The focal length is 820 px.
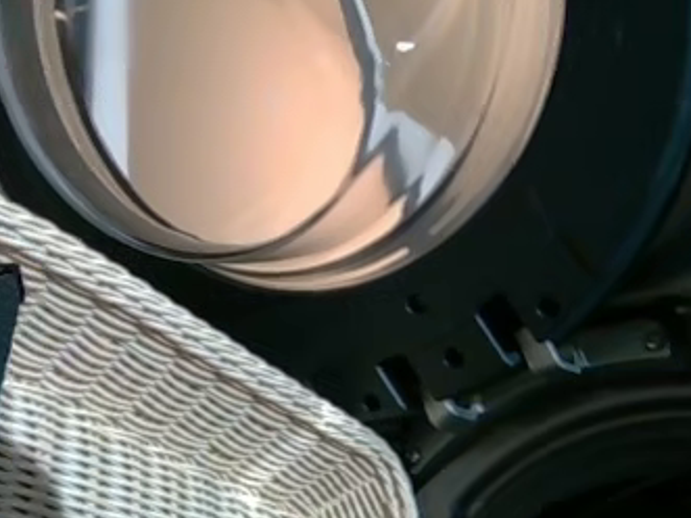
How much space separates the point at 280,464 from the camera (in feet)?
1.34

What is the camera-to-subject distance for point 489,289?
15.40 inches

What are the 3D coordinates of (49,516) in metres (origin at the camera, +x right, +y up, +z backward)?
(-0.115, -0.100, -0.313)

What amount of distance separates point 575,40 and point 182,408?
227 millimetres

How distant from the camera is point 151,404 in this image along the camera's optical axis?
347 mm

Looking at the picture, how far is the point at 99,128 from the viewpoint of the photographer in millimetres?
413

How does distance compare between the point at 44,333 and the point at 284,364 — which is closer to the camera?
the point at 44,333

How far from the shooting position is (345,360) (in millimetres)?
434

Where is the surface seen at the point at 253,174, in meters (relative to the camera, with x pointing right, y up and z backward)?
(-0.044, 0.041, -0.392)

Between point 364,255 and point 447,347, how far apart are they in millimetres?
62

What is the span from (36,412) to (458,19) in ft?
0.78

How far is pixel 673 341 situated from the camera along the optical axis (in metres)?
0.39

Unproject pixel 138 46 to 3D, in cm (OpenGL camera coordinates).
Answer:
(-10.3, 10.6, -39.9)

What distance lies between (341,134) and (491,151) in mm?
68

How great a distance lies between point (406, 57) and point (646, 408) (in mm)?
197

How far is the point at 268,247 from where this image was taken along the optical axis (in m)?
0.39

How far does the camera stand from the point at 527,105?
0.36m

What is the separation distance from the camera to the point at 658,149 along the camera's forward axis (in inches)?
13.59

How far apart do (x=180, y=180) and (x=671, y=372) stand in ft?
0.82

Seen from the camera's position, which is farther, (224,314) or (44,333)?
(224,314)
